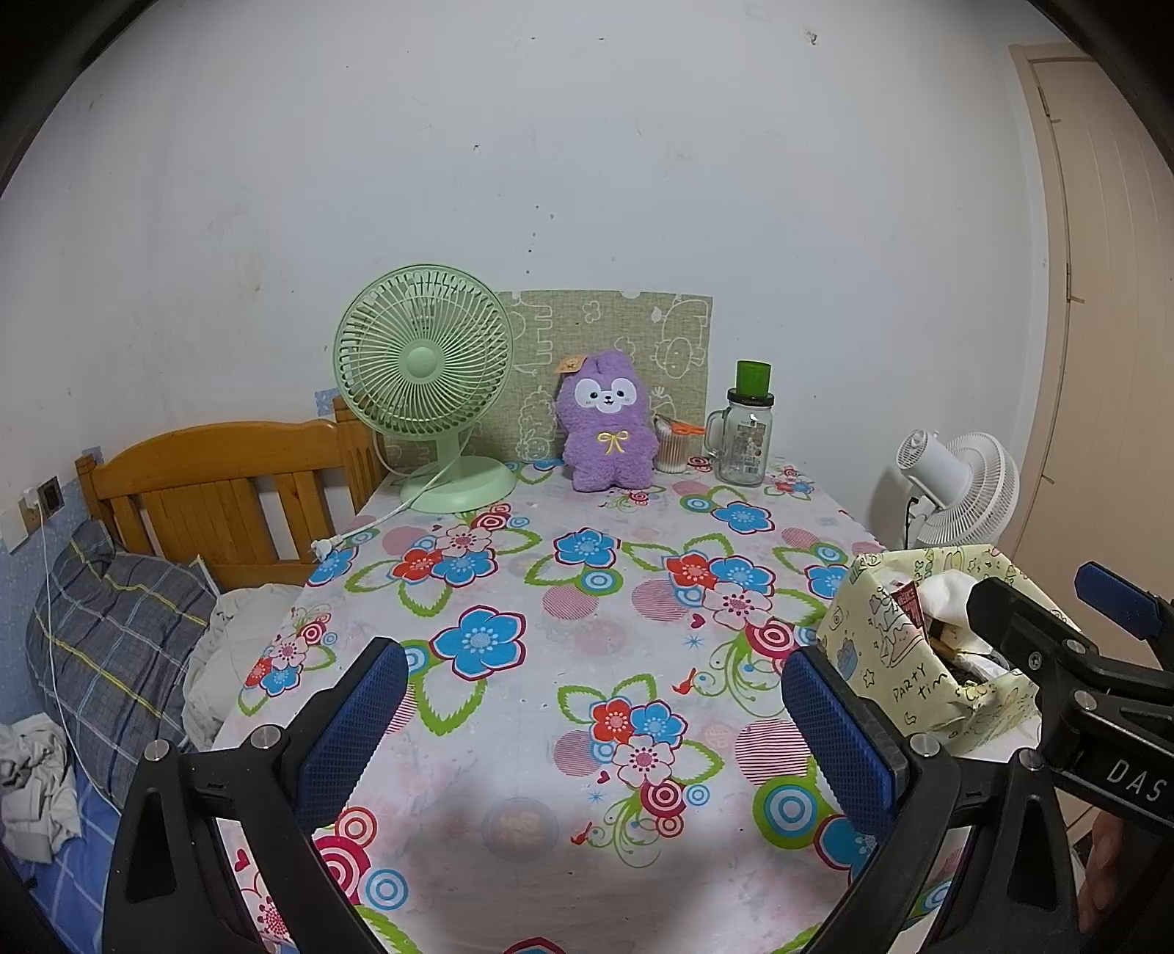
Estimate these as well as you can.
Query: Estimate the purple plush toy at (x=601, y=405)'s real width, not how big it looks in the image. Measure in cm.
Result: 12.1 cm
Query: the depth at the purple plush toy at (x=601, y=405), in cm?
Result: 63.9 cm
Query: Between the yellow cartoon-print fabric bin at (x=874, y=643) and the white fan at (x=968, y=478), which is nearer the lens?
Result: the yellow cartoon-print fabric bin
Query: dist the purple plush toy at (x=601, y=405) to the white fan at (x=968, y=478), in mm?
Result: 733 mm
